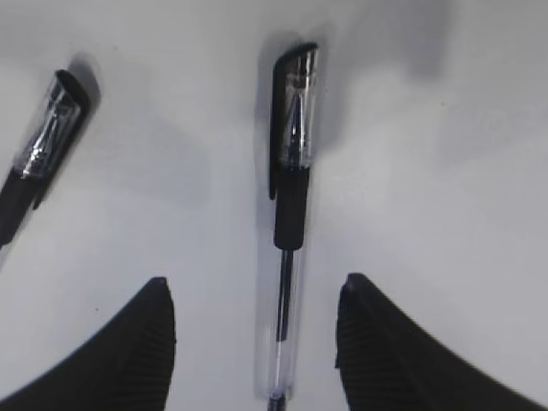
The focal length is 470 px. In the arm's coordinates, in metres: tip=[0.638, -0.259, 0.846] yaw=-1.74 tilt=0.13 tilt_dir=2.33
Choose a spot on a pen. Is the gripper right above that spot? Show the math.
Pen: pixel (296, 67)
Where the gripper would land: (260, 192)
Offset right in the picture ≈ 0.011 m
Offset up in the picture ≈ 0.044 m
Picture right, in the arm's axes = (cos(yaw), sin(yaw)) = (cos(-1.74), sin(-1.74)) = (-0.168, -0.986)
Picture up, in the arm's axes = (-sin(yaw), cos(yaw)) = (0.986, -0.168)
Move = offset right * picture right + offset up * picture up = 0.011 * (-0.168, -0.986) + 0.044 * (0.986, -0.168) = (0.042, -0.018) m
Target = tip + move = (0.638, -0.259) + (0.042, -0.018) = (0.680, -0.277) m
Distance to move = sqrt(0.042^2 + (-0.018)^2) = 0.046 m
Lined up (within 0.02 m)? 0.046 >= 0.02, so no
